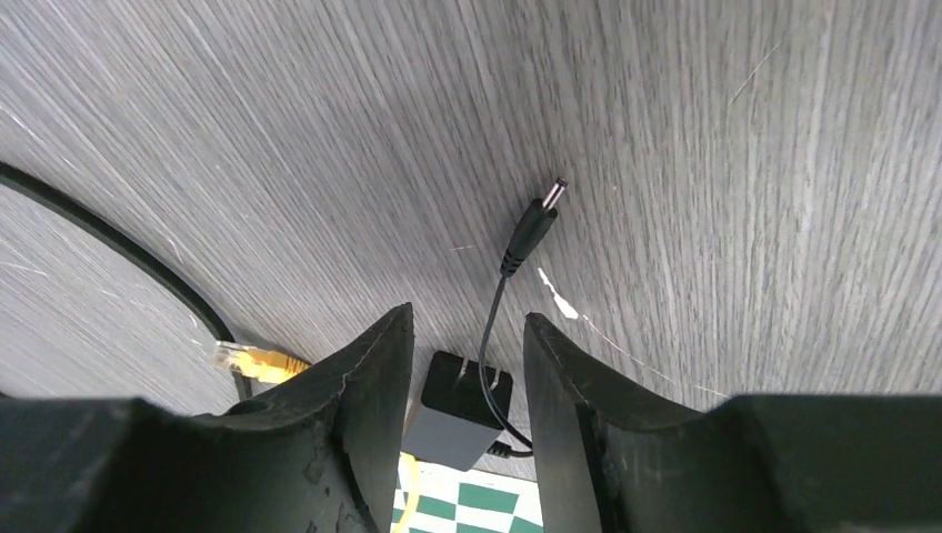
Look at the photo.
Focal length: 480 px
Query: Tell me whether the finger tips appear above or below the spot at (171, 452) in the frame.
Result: above
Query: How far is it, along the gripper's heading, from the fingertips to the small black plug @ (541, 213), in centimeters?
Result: about 1.3 cm
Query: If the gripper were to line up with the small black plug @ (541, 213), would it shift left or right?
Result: right
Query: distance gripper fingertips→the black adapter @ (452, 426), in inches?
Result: about 2.3 in
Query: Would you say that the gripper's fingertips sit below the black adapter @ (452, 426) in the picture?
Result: no
